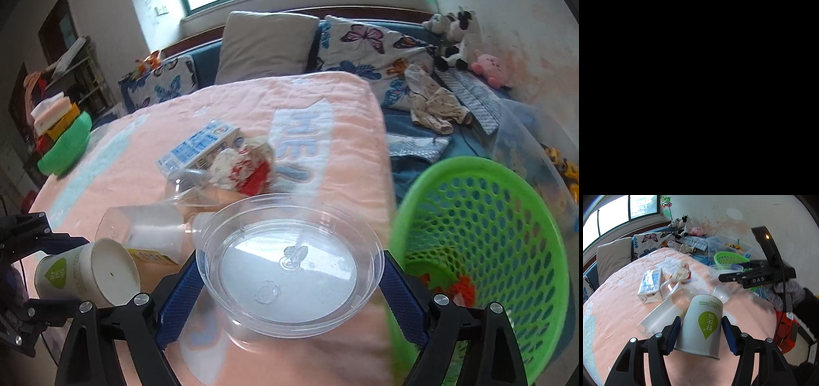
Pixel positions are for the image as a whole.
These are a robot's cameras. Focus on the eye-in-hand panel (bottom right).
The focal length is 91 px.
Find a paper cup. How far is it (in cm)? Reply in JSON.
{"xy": [702, 325], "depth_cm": 9.5}
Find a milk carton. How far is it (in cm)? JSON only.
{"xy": [651, 286], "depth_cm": 21.3}
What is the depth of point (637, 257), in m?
0.824
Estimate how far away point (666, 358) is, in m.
0.144
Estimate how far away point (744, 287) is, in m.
0.140
